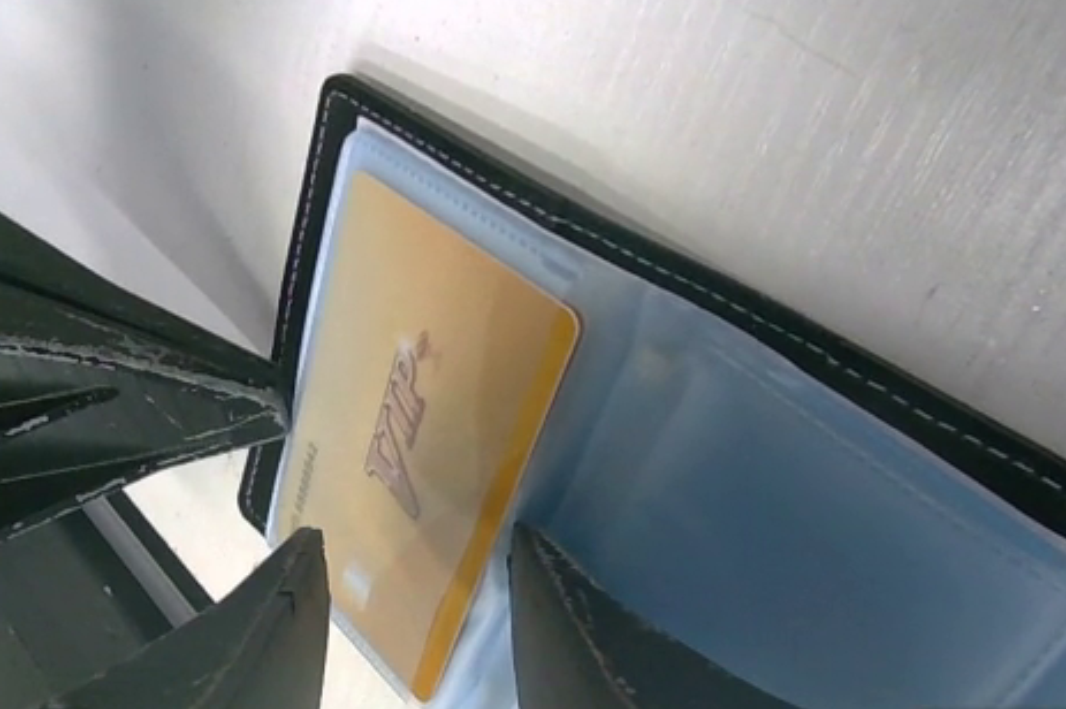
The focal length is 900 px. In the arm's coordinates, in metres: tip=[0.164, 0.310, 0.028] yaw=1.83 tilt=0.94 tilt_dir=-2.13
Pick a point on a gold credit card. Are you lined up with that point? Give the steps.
Gold credit card: at (438, 353)
Where the gripper would land, going straight down: (459, 531)
Gap right in the picture ≈ -0.005 m
Gap up in the picture ≈ 0.030 m
Picture right, in the arm's axes = (cos(yaw), sin(yaw)) = (cos(1.83), sin(1.83)) = (-0.256, 0.967)
Picture up, in the arm's axes = (-sin(yaw), cos(yaw)) = (-0.967, -0.256)
Move = gap right * picture right + gap up * picture up = -0.005 * (-0.256, 0.967) + 0.030 * (-0.967, -0.256) = (-0.028, -0.013) m
Goal = tip + move = (0.164, 0.310) + (-0.028, -0.013) = (0.136, 0.297) m
Distance to move = sqrt((-0.028)^2 + (-0.013)^2) = 0.031 m
Lined up (within 0.02 m)? 0.031 >= 0.02, so no
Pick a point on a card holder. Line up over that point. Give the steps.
Card holder: at (806, 514)
Where the gripper would land, going straight down: (459, 531)
Gap right in the picture ≈ 0.057 m
Gap up in the picture ≈ 0.016 m
Picture right, in the arm's axes = (cos(yaw), sin(yaw)) = (cos(1.83), sin(1.83)) = (-0.256, 0.967)
Picture up, in the arm's axes = (-sin(yaw), cos(yaw)) = (-0.967, -0.256)
Move = gap right * picture right + gap up * picture up = 0.057 * (-0.256, 0.967) + 0.016 * (-0.967, -0.256) = (-0.030, 0.051) m
Goal = tip + move = (0.164, 0.310) + (-0.030, 0.051) = (0.134, 0.361) m
Distance to move = sqrt((-0.030)^2 + 0.051^2) = 0.059 m
Lined up before the move (within 0.02 m)? 0.059 >= 0.02, so no
